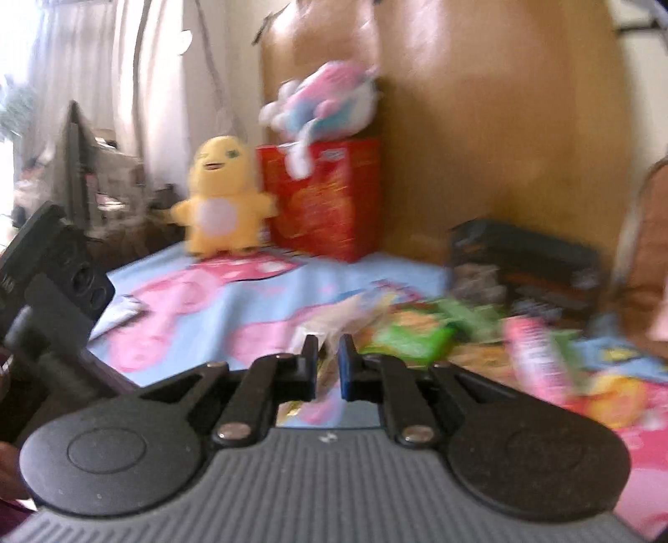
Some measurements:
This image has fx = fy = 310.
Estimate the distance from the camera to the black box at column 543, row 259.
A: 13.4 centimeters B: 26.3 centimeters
B

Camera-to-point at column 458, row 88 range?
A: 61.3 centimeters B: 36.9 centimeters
B

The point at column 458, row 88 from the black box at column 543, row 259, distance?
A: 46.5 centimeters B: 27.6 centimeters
B

